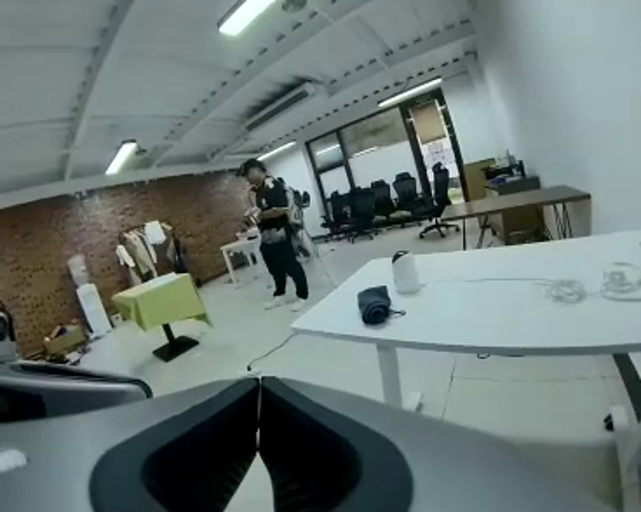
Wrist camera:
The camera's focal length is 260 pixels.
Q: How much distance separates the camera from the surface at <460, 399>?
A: Approximately 3.8 ft.
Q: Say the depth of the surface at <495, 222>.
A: Approximately 10.3 ft.
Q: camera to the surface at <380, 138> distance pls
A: Approximately 16.2 ft.
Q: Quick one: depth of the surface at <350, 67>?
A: Approximately 11.9 ft.
